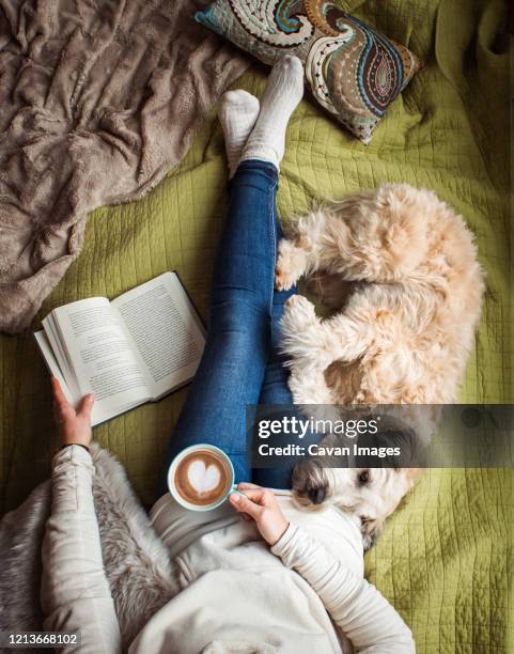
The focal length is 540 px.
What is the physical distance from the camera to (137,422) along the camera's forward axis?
4.00ft

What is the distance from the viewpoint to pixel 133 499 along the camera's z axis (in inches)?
43.4

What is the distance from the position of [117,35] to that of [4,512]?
134 cm

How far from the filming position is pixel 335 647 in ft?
2.97

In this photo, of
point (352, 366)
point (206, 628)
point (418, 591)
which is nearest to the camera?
point (206, 628)

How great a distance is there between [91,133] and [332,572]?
1.24 metres

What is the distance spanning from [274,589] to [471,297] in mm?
817

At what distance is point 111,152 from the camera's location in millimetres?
1446

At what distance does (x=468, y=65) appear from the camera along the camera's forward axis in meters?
1.62

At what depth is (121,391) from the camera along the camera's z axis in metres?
1.21

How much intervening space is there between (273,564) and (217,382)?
1.25 feet

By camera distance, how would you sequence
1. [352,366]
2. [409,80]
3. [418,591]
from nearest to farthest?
1. [418,591]
2. [352,366]
3. [409,80]

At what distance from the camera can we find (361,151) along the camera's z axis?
1.52 m

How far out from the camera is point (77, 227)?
1354 mm

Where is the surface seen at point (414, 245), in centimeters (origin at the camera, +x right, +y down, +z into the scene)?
(38, -20, 129)

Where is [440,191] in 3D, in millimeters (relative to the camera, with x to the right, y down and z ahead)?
(492, -362, 1438)

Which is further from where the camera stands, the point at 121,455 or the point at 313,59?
the point at 313,59

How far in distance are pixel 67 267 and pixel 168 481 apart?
2.02 feet

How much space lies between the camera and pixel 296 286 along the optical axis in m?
1.39

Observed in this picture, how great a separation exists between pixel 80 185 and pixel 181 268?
0.33m

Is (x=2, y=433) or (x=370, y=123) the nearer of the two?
(x=2, y=433)

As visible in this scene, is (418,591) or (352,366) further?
(352,366)

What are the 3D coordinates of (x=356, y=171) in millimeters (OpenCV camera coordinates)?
(271, -424, 1467)
